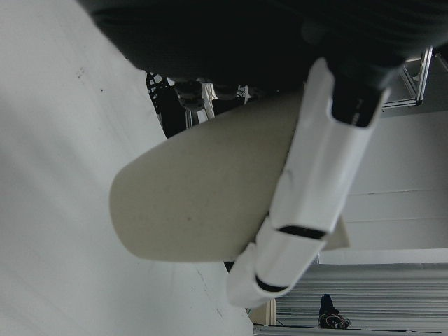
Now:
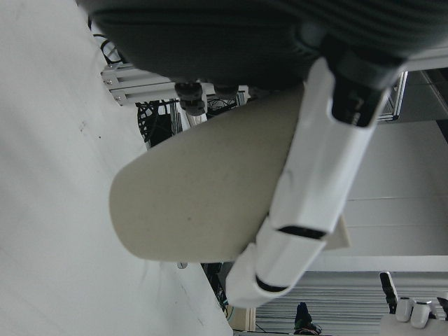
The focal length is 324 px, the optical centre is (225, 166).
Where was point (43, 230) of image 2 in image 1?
[32, 185]
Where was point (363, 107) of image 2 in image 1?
on the gripper
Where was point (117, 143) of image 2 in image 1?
[123, 102]
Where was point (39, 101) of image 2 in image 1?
[25, 31]
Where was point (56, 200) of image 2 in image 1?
[49, 153]
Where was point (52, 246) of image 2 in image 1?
[45, 206]
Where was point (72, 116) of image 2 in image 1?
[68, 59]
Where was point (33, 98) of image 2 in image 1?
[17, 26]
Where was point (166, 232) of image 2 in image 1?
moved
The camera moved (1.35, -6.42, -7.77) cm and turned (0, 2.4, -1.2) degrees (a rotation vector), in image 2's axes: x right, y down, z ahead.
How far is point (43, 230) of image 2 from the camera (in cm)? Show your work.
Match in image 1: (32, 185)
Lens distortion: small
Corrected for the turn = (32, 185) rotated by (0, -2.4, 1.2) degrees = (13, 181)
Shift in y = 181 - 230 = -49 px
Pixels from centre = 181 - 166 = 15 px
Depth = (focal length · move down - pixels from centre · move ahead) / shift = (324 · (-6.42) - 15 · (-7.77)) / (-49) = (-2080.08 - (-116.55)) / (-49) = -1963.53 / (-49) = 40.1 cm
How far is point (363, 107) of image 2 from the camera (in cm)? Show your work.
Match in image 1: it moves with the camera, so can't triangulate
Depth ≈ 7.4 cm
